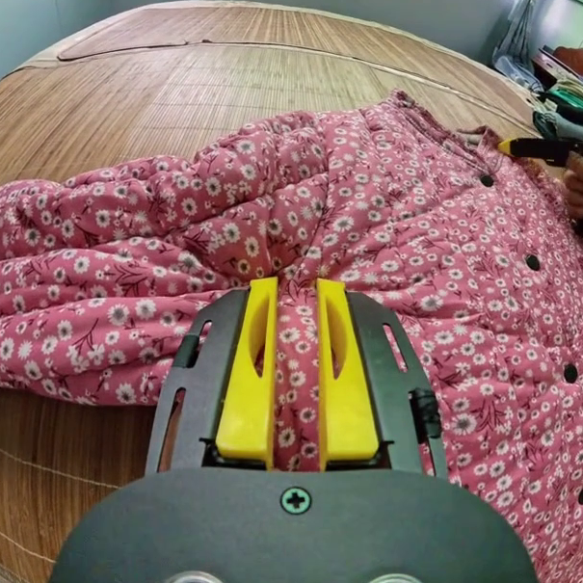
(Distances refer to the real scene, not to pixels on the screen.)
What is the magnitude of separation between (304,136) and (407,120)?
5.90 inches

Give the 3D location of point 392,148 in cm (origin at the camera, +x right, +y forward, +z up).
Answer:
(10.1, 24.1, 14.3)

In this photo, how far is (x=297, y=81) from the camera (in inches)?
14.19

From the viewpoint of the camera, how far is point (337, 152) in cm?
22.2

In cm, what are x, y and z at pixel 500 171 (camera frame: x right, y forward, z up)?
(29.3, 29.4, 16.9)

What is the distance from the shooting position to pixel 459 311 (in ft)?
0.56

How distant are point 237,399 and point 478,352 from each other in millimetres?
165

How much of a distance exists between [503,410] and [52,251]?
0.32 m

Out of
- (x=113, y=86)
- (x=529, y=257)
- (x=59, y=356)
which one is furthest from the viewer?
(x=113, y=86)

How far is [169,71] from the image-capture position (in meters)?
0.35

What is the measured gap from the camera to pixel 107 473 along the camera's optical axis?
4.76 inches

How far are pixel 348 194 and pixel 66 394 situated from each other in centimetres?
22.9

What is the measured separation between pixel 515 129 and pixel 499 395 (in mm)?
753

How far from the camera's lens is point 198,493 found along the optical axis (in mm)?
46

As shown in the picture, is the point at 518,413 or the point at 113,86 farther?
the point at 113,86

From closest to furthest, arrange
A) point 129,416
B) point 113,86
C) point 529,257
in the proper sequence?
point 129,416, point 529,257, point 113,86

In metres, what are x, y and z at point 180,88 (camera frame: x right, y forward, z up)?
(-0.165, 0.319, 0.300)

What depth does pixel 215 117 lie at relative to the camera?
0.29m

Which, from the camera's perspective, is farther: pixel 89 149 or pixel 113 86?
pixel 113 86

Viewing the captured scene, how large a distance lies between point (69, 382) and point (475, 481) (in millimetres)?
235

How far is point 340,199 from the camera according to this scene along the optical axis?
200mm

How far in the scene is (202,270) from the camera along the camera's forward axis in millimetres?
163

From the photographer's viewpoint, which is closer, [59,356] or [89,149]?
[59,356]
